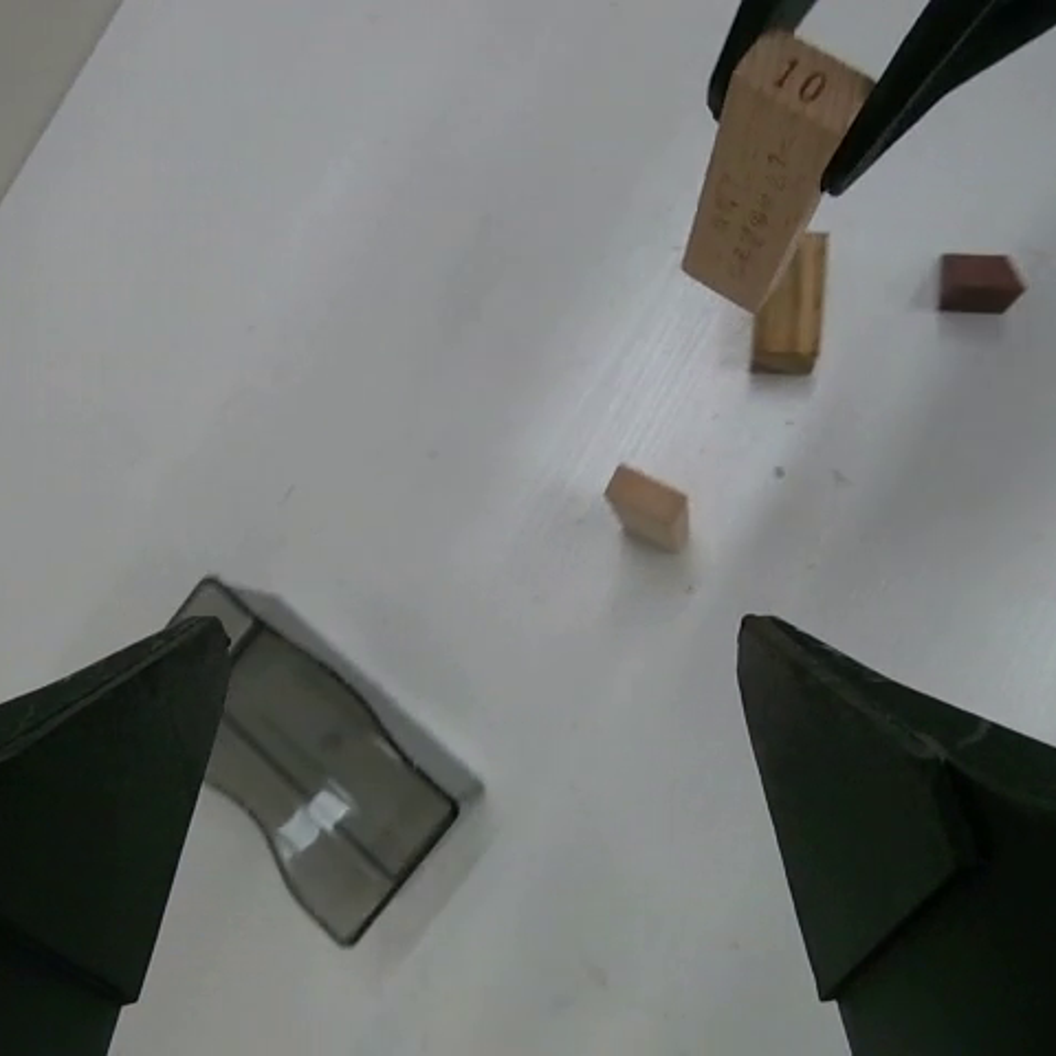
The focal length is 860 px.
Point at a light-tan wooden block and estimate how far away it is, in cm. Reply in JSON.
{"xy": [795, 97], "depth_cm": 16.3}
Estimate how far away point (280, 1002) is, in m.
0.427
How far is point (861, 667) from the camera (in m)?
0.113
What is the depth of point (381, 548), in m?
0.448
